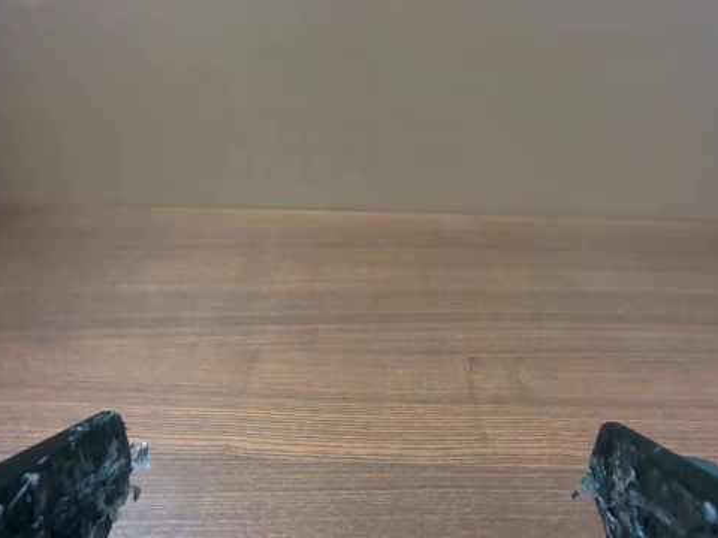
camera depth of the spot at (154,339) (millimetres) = 393
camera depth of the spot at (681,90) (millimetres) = 541
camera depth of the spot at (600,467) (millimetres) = 92
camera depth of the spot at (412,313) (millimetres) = 432
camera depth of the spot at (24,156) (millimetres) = 603
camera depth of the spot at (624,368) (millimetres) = 373
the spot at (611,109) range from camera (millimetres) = 555
